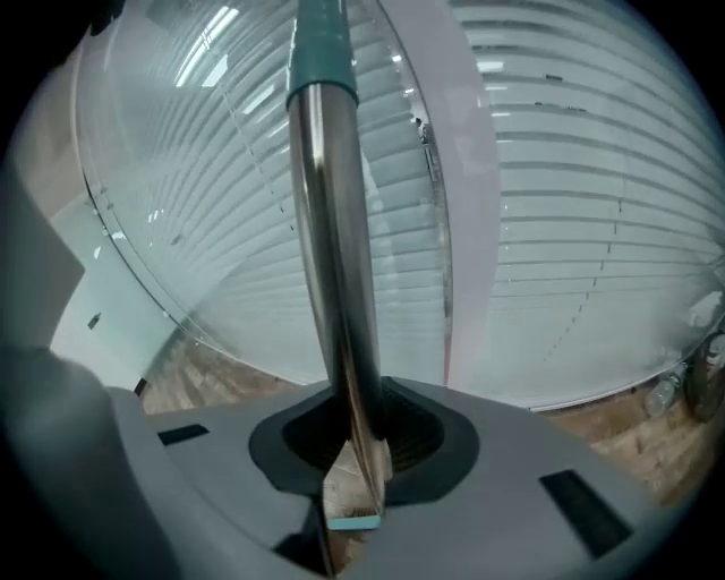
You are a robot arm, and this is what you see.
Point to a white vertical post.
x=470, y=171
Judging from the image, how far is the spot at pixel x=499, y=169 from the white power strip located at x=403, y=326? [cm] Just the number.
Not found
